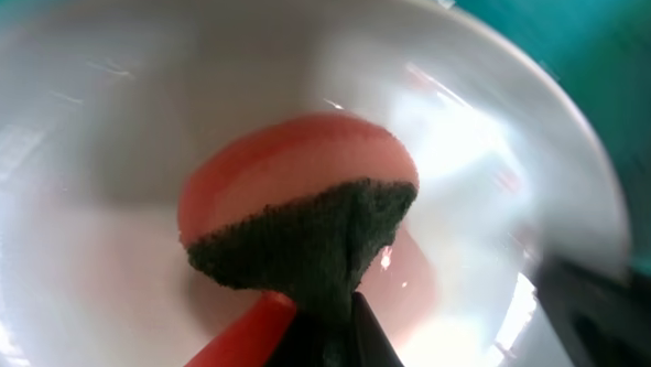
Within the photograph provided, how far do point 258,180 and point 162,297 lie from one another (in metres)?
0.05

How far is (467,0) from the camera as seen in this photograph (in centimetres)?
8.1

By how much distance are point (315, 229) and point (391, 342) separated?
5.4 centimetres

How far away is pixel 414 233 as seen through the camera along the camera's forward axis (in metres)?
0.10

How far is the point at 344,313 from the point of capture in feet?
0.26

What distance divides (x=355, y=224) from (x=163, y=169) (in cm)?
5.1

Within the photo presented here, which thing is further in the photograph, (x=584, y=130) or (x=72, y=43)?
(x=584, y=130)

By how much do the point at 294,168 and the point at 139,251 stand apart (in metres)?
0.05

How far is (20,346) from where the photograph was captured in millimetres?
103

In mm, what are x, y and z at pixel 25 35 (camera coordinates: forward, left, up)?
(75, 62, 31)

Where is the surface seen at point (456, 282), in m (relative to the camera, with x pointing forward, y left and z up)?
(0.112, -0.041, -0.031)

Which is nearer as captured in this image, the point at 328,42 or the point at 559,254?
the point at 328,42

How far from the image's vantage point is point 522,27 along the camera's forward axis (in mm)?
84

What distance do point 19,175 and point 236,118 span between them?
2.15 inches

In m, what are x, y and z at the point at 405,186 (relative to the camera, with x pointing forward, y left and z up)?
(0.097, -0.022, -0.001)

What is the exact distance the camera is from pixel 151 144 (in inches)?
3.48

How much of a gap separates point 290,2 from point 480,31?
4.5 centimetres

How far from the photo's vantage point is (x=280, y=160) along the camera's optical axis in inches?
3.55

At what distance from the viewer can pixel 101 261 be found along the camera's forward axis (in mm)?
100

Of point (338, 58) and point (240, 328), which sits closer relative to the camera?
point (338, 58)

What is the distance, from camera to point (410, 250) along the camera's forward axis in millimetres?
106
